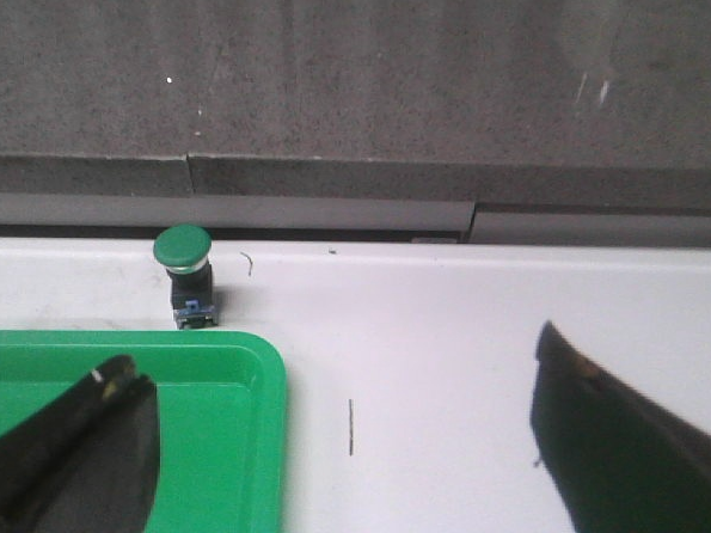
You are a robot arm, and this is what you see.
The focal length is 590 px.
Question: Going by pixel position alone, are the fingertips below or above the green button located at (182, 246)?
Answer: Below

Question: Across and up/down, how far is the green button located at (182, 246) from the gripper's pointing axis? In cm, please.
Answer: Left 10.3 cm, down 7.7 cm

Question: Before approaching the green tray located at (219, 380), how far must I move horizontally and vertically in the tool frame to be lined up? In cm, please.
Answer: Left 7.9 cm, down 16.5 cm

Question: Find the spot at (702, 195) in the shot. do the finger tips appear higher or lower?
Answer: Lower

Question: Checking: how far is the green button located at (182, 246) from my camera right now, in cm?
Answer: ~39.5 cm

